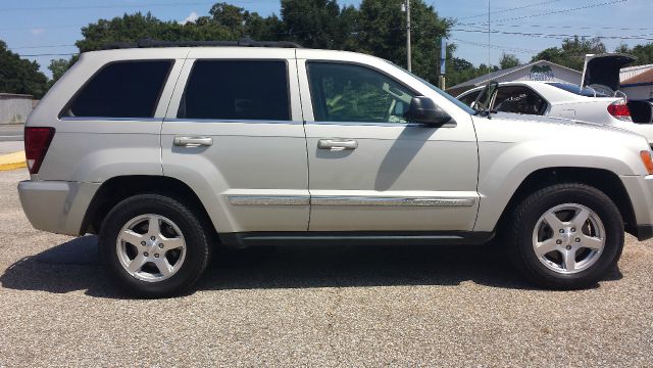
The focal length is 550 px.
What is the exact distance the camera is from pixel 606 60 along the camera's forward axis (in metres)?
10.3

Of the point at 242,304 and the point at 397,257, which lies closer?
the point at 242,304

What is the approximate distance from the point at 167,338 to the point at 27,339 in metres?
0.93

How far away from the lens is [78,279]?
4.83 metres

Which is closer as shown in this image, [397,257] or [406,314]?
[406,314]

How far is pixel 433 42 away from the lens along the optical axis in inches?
2403

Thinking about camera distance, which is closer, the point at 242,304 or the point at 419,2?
the point at 242,304

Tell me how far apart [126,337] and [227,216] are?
43.9 inches

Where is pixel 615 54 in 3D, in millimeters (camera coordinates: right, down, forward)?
(5190, -2316, 9906)

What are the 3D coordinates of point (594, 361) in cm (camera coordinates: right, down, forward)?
(155, 102, 320)

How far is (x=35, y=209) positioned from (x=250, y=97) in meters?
1.87

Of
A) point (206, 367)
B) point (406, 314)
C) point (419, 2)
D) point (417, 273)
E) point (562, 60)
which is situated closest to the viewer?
point (206, 367)

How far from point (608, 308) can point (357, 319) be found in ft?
5.95

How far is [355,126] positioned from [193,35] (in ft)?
230

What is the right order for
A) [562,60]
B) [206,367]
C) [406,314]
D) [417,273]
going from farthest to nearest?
[562,60], [417,273], [406,314], [206,367]

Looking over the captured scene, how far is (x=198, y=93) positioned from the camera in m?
4.30

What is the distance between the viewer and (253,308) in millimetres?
4082

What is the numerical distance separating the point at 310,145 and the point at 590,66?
825 centimetres

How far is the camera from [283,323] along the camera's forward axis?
379cm

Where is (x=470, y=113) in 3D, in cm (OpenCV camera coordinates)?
(113, -55, 431)

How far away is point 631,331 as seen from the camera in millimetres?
3559

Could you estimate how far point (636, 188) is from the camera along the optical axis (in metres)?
4.23

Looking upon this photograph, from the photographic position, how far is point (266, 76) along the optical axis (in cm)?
435
